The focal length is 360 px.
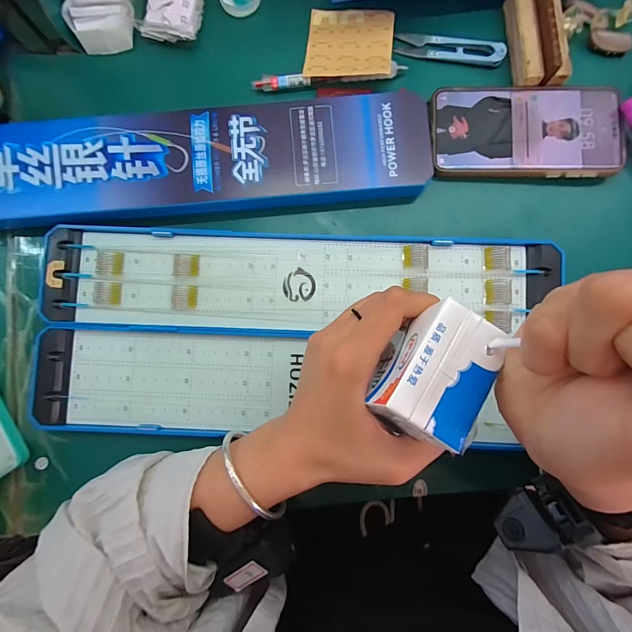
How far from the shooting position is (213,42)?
0.35 m

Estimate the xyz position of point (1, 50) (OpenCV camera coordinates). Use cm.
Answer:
(-29.9, -25.3, 33.9)

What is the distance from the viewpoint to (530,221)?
1.052 ft

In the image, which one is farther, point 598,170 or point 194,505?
point 598,170

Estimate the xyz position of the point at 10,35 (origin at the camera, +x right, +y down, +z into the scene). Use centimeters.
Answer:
(-28.7, -26.5, 33.5)

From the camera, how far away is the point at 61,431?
314 millimetres

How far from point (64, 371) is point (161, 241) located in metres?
0.14

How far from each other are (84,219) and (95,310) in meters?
0.08

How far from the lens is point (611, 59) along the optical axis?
342mm

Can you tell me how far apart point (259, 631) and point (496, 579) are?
0.664ft

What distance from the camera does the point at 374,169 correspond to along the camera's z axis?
1.000 feet

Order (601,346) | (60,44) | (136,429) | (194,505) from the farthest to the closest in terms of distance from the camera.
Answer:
(60,44) → (136,429) → (194,505) → (601,346)

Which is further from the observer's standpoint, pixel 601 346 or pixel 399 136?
pixel 399 136

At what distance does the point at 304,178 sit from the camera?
30.4 cm

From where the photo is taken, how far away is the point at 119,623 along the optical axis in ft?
0.72

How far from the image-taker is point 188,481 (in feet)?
0.80

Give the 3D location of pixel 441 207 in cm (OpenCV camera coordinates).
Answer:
(11.4, -9.9, 32.3)

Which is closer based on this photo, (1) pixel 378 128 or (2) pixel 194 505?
(2) pixel 194 505

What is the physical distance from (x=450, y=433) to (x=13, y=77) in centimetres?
49.0

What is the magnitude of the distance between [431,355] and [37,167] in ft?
1.19

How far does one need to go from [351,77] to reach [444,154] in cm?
11.4

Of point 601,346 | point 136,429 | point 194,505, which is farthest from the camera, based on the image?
point 136,429

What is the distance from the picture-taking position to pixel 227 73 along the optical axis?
36.7 cm
